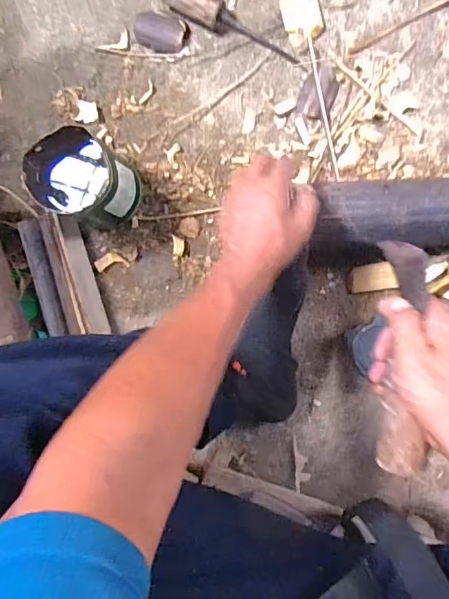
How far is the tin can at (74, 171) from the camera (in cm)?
60.2
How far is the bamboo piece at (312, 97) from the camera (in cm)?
63.0
